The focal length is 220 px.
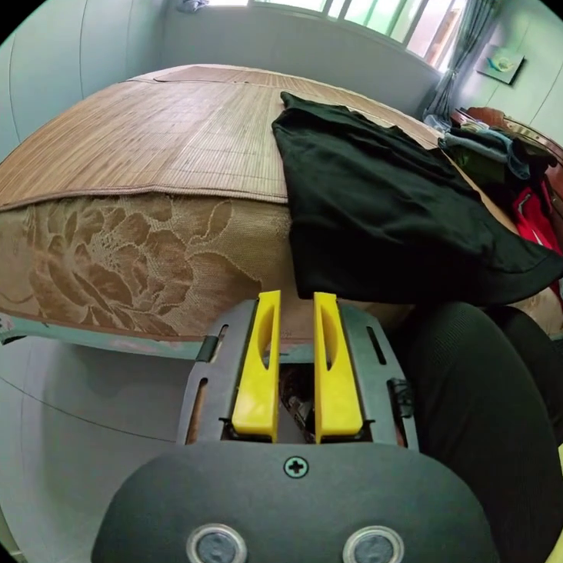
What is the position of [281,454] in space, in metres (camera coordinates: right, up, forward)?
(-0.001, -0.044, 0.045)

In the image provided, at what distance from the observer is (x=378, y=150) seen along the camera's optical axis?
1.246 ft

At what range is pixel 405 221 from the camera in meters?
0.25

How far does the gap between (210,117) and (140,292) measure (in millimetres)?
384

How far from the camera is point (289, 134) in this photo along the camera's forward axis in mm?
349

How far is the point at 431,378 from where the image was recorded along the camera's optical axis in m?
0.19

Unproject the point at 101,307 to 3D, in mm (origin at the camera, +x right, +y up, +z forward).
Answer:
(-236, -28, 227)

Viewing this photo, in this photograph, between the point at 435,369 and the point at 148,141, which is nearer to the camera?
the point at 435,369

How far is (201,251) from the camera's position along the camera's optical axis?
214mm

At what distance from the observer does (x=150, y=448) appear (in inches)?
18.76

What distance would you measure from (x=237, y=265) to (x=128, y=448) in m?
0.72

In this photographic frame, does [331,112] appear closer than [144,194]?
No

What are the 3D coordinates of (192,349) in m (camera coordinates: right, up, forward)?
(-0.140, -0.103, 0.314)

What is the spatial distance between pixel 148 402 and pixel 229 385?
723mm

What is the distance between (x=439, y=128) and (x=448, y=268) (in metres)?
2.12

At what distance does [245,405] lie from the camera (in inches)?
2.55

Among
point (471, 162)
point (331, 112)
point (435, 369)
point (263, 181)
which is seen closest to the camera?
point (435, 369)

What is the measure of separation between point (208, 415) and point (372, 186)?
0.32 metres

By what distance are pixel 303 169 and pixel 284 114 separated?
0.23m

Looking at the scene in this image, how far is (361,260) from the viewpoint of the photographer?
0.755 feet

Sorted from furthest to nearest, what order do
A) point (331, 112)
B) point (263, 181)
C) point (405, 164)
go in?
point (331, 112) → point (405, 164) → point (263, 181)

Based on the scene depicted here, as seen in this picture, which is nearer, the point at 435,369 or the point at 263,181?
the point at 435,369

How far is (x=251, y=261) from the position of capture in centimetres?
22.4
